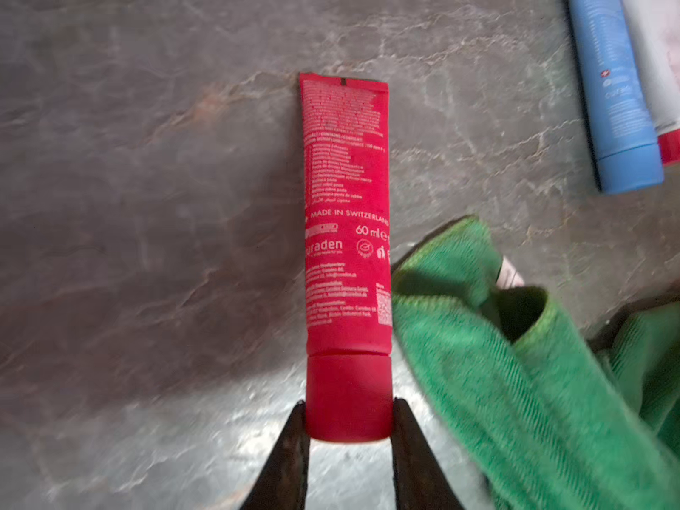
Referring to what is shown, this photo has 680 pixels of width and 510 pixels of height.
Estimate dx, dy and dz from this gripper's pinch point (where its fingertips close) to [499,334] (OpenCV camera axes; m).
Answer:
(0.066, -0.017, 0.027)

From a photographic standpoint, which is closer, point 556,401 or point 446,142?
point 556,401

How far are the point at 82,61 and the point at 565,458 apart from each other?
26.4 centimetres

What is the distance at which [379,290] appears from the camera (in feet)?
0.316

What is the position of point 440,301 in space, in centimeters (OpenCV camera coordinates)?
(4.6, 2.0, 13.0)

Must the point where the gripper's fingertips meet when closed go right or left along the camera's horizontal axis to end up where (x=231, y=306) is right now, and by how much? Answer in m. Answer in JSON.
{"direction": "left", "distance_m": 0.055}

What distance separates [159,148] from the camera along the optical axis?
0.431ft

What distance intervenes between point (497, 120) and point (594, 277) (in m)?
0.121

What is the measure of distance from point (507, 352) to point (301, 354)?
0.095 meters

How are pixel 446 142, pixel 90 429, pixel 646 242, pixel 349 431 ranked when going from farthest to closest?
pixel 646 242, pixel 446 142, pixel 90 429, pixel 349 431

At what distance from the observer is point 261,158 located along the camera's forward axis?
0.463 ft

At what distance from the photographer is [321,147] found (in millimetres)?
118

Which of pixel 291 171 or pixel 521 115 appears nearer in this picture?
pixel 291 171

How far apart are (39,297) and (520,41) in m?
0.284

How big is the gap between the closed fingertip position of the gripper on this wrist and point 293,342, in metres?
0.056

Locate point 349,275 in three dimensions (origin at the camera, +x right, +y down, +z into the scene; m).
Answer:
(0.003, 0.006, 0.095)

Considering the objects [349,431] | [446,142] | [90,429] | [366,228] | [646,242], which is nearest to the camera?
[349,431]

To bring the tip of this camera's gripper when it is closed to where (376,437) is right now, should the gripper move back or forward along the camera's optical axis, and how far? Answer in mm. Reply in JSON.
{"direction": "back", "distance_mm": 17}

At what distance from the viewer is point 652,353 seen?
17.8 centimetres

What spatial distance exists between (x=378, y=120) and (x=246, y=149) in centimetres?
6.4

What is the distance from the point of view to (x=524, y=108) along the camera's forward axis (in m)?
0.177

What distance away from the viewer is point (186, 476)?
0.133 meters

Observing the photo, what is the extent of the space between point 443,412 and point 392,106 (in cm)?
15.5

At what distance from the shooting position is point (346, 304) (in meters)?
0.091

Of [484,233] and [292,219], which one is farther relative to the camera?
[484,233]

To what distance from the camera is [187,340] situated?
133mm

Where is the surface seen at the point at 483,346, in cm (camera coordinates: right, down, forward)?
(6.3, 3.8, 12.4)
